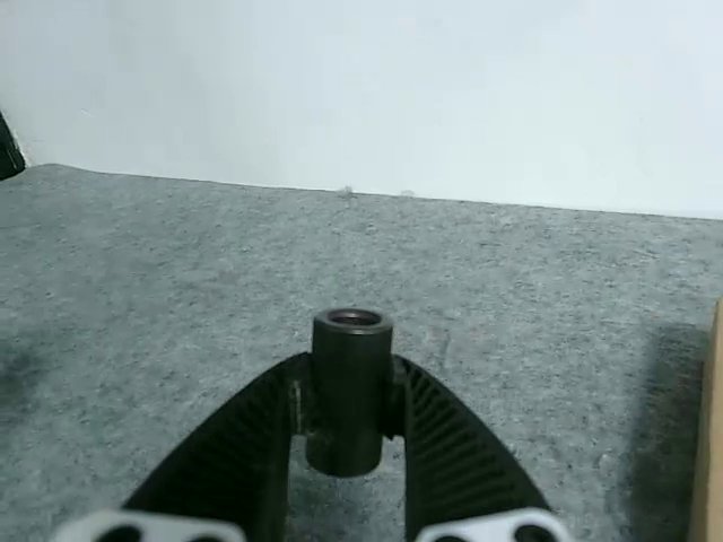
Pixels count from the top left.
Verify: point column 93, row 475 has smaller depth from the camera than the tubular sleeve at pixel column 351, row 339. No
In this picture, how far from the camera is point column 42, row 316? I need it in centimeters. Number only. 37.6
Say whether point column 155, row 210 is located less than 30 cm from the camera that shot this. No
Work out how far point column 201, row 442 is from the camera's viewpoint. I need it in centimeters. Number only. 9.0
Compared to point column 362, row 352, how much farther from the lens is point column 584, row 154? I need it in centimeters. Number only. 28.4
Under 110 cm from the camera, point column 289, row 157? Yes
Give an estimate of the distance between the tubular sleeve at pixel column 351, row 339 and point column 584, row 154. I need it in centimeters. Number only. 34.9
From point column 201, row 442, how far is point column 42, row 316? I need it in centimeters. Number only. 35.7
